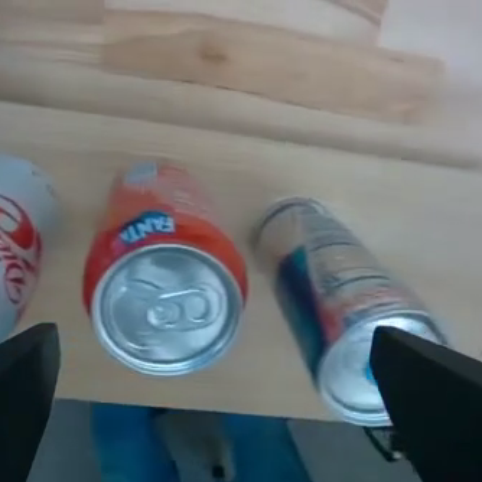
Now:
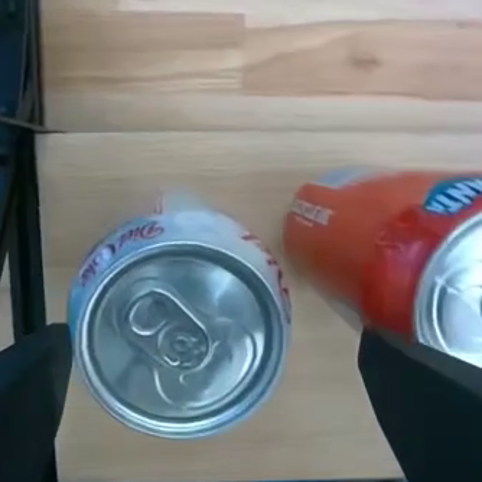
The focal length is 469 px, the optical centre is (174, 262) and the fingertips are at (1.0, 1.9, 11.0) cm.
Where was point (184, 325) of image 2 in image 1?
out of view
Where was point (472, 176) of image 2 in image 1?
[162, 214]
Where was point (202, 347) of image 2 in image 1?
out of view
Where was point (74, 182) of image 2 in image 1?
out of view
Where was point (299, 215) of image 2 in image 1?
[108, 198]
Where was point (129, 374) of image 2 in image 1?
out of view
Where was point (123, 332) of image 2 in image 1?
out of view
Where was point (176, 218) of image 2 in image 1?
out of view
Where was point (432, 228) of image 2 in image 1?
[114, 251]
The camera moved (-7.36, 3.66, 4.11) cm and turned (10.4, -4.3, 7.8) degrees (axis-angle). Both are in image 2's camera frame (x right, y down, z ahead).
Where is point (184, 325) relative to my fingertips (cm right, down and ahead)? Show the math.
Same point in image 1: out of view, so can't triangulate
Depth by eye ~ 12.0 cm
Right of the camera = (x - centre x) * depth / focal length = (184 - 174) * 12.0 / 469 = 0.3 cm
Down from the camera = (y - centre y) * depth / focal length = (325 - 262) * 12.0 / 469 = 1.6 cm
From the fingertips = (right, down, depth) - fingertips = (0.3, 1.6, 12.0) - (1.0, 1.9, 11.0) = (-0.7, -0.3, 1.0) cm
Between the fingers? maybe
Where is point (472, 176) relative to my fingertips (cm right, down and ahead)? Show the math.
Same point in image 1: (162, 214)
Lens distortion: small
Without the rotation = (162, 214) rotated by (-10.4, 4.3, -7.8) degrees = (197, 299)
Parallax in x = 197 - 472 = -275 px
Pixels from centre = 197 - 174 = 23 px
Depth = (focal length * move right - pixels from centre * move ahead) / parallax = (469 * (-7.36) - 23 * 4.11) / (-275) = (-3451.84 - 94.53) / (-275) = -3546.37 / (-275) = 12.9 cm
Right of the camera = (x - centre x) * depth / focal length = (472 - 174) * 12.9 / 469 = 8.2 cm
Down from the camera = (y - centre y) * depth / focal length = (176 - 262) * 12.9 / 469 = -2.4 cm
From the fingertips = (right, down, depth) - fingertips = (8.2, -2.4, 12.9) - (1.0, 1.9, 11.0) = (7.2, -4.3, 1.9) cm
Between the fingers? no
